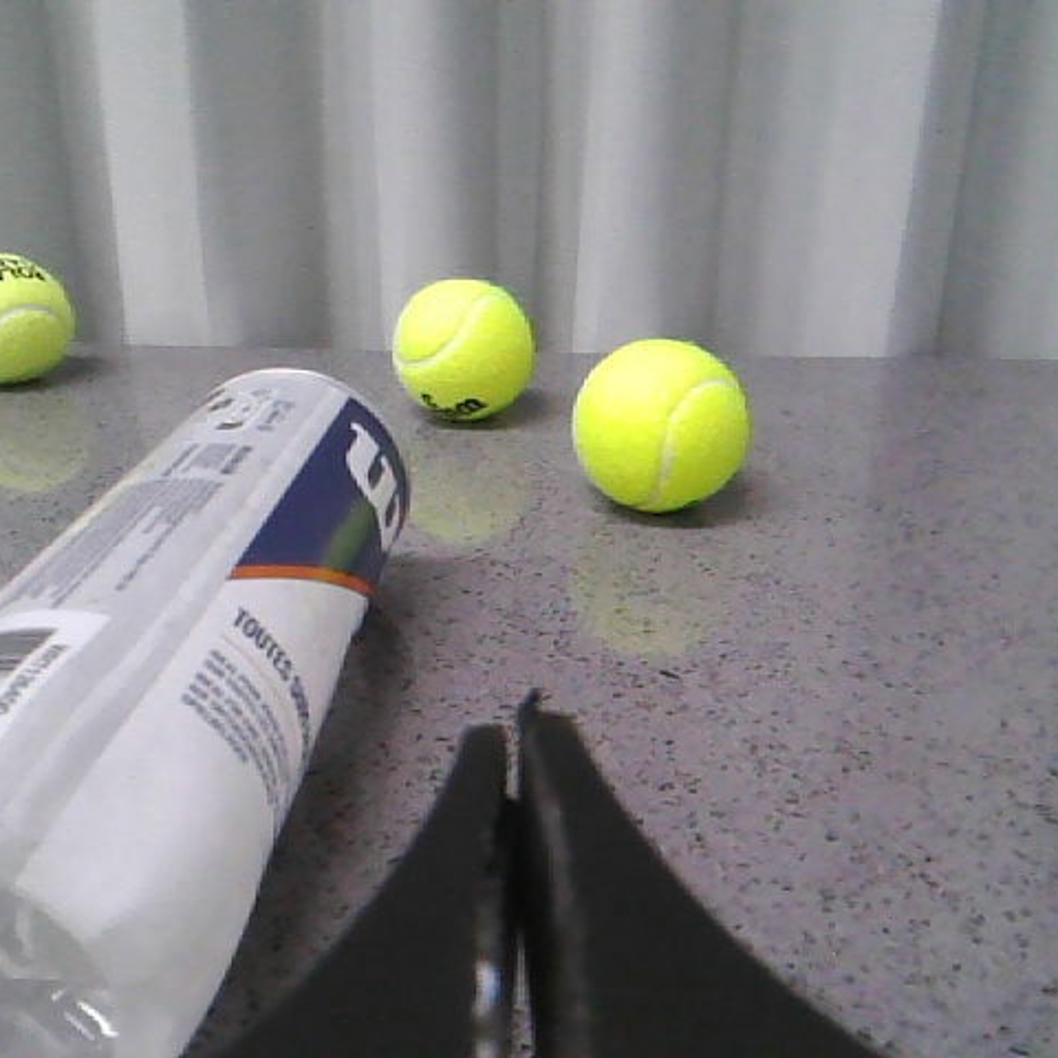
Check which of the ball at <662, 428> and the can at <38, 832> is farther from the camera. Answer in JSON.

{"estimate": "ball"}

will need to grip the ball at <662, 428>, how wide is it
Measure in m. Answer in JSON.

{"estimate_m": 0.065}

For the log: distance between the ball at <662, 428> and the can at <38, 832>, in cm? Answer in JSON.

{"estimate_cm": 27.4}

